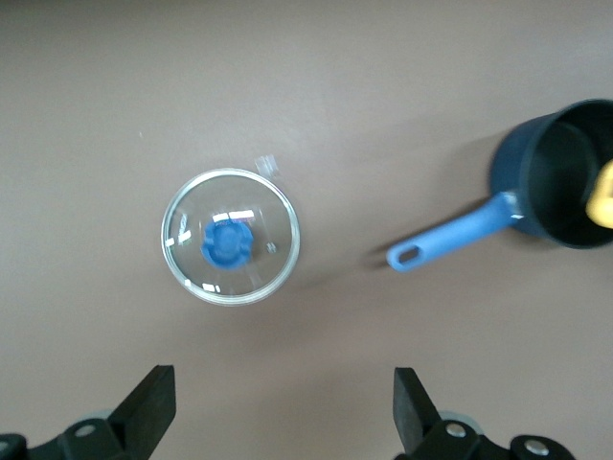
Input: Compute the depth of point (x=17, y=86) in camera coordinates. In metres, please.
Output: 0.432 metres.
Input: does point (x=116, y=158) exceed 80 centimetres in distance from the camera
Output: No.
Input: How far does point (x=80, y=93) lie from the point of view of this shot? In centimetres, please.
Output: 43.9 centimetres.
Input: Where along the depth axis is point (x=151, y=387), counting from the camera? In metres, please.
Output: 0.129 metres.
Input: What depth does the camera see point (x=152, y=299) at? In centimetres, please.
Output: 47.6 centimetres.
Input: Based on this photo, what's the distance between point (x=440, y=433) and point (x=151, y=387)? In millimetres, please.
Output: 95 millimetres.
